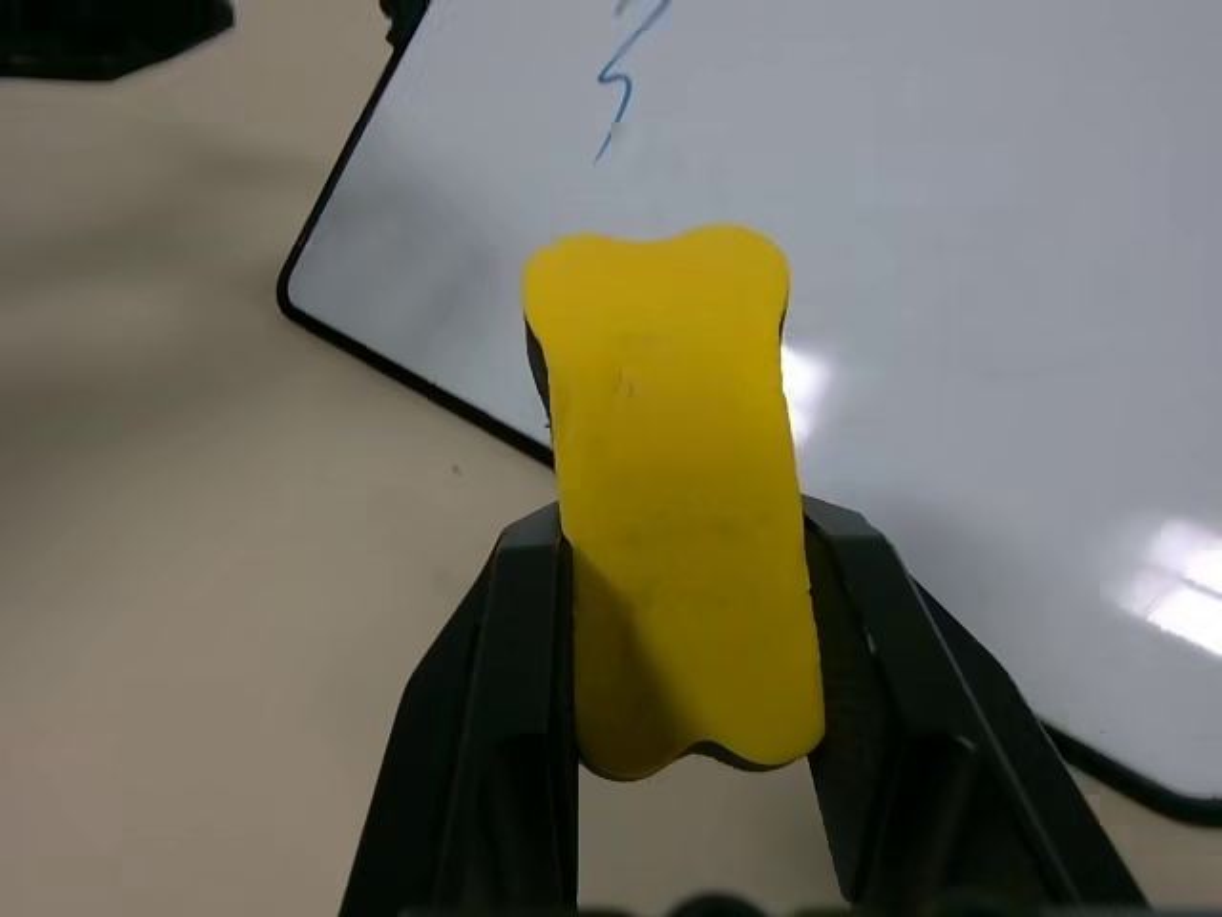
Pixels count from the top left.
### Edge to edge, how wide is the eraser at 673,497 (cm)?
2.6 cm wide.

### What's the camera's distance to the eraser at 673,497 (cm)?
That's 8.2 cm.

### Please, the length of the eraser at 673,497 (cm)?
Approximately 5.9 cm.

